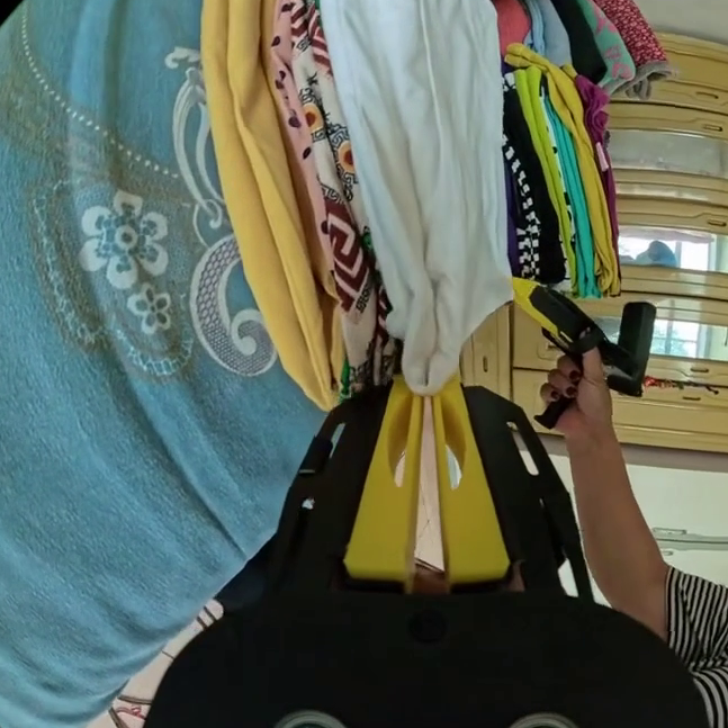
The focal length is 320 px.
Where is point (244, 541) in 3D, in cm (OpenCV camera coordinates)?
(-10.5, 14.2, 23.0)

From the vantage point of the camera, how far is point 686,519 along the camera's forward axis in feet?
3.88

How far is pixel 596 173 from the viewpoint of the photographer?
38.3cm

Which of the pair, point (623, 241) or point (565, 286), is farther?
point (623, 241)

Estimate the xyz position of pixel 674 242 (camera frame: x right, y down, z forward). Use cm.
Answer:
(150.0, -66.7, 100.5)

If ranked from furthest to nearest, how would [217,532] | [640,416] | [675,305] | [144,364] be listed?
[640,416], [675,305], [217,532], [144,364]

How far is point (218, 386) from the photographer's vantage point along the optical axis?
8.38 inches

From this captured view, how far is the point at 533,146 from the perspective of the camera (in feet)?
1.41

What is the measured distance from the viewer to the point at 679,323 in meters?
1.10

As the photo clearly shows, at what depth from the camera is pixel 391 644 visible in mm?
41

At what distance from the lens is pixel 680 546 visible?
122.0 cm

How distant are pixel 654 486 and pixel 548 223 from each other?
1.96 m

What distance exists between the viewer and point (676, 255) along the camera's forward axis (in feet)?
3.33

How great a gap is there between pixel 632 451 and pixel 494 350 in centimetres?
111.5

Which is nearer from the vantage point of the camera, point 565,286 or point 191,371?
point 191,371

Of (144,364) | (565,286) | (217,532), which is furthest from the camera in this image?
(565,286)

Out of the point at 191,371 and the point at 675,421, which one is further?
the point at 675,421

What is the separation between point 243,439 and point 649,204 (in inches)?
75.87

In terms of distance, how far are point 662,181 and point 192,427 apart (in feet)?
6.57

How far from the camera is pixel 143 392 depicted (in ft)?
0.57

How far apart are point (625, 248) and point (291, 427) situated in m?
1.73

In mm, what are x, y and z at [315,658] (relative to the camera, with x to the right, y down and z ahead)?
(-11, 50, 40)

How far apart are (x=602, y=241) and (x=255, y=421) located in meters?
0.58
